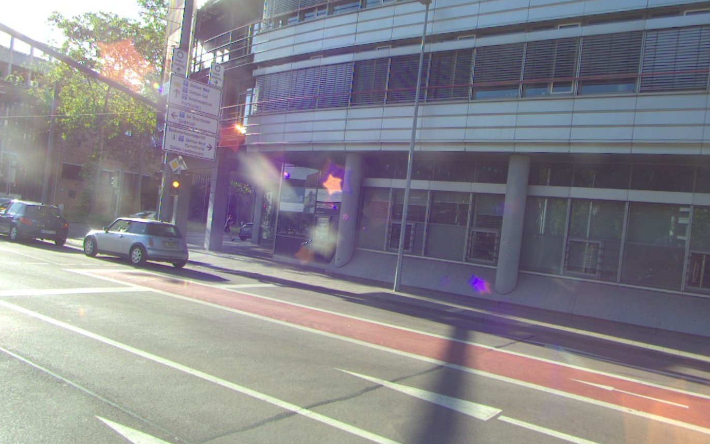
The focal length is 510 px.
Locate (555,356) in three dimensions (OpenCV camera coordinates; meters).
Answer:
(3.58, 2.30, 8.77)

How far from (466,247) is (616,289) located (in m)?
4.53

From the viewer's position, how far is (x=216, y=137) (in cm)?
2145

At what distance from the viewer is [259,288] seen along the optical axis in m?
13.5

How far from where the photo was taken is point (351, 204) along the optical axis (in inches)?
707

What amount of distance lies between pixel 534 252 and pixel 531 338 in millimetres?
4828

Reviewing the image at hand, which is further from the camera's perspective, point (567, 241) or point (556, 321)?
point (567, 241)

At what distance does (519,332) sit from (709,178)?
6.59 metres

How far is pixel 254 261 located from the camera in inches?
829

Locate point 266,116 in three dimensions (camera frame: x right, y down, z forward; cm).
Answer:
(-346, -401, 2045)

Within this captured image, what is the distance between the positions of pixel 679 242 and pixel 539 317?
4.08 metres

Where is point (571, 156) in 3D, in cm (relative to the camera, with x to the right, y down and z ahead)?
(602, -175, 1391)

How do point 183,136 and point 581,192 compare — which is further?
point 183,136

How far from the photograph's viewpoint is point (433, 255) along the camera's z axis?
1676cm

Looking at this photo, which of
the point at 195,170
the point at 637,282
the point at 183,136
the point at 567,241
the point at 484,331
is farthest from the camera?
the point at 195,170

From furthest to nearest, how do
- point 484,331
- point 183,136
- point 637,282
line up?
point 183,136 → point 637,282 → point 484,331

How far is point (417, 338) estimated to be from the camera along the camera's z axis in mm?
8815

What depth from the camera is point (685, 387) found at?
24.4 feet

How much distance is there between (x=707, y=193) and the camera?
1250 cm

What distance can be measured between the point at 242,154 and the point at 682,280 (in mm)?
18421

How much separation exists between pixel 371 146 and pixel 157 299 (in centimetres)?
934

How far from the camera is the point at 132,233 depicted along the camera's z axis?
1611 cm

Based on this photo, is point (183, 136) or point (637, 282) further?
point (183, 136)
